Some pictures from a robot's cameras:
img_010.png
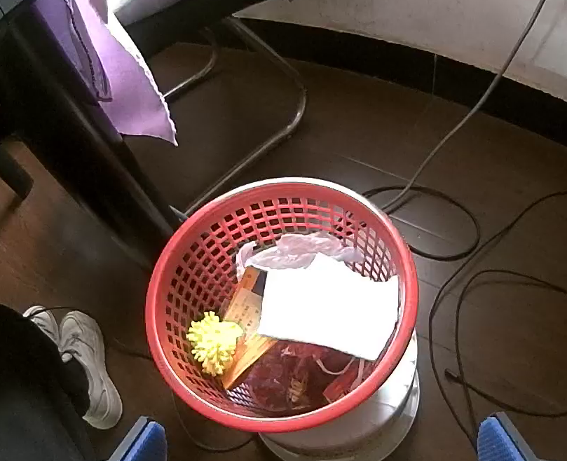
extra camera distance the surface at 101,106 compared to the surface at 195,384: 6.2 centimetres
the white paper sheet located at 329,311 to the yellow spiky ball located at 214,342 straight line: 10.5 centimetres
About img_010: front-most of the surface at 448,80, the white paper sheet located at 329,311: the white paper sheet located at 329,311
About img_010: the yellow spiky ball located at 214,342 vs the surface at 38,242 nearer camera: the yellow spiky ball located at 214,342
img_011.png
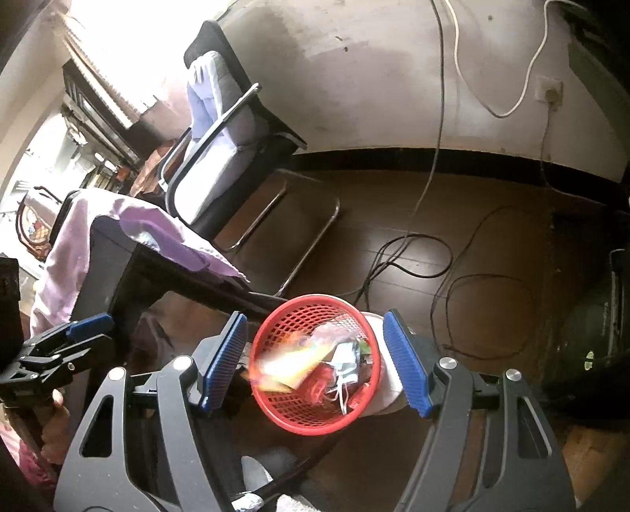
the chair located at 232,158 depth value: 59.9 centimetres
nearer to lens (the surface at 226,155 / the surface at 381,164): the surface at 226,155
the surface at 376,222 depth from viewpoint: 89.3 centimetres
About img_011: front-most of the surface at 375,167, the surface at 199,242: the surface at 199,242
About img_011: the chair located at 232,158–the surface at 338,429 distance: 64.9 centimetres
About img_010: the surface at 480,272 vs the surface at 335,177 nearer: the surface at 480,272
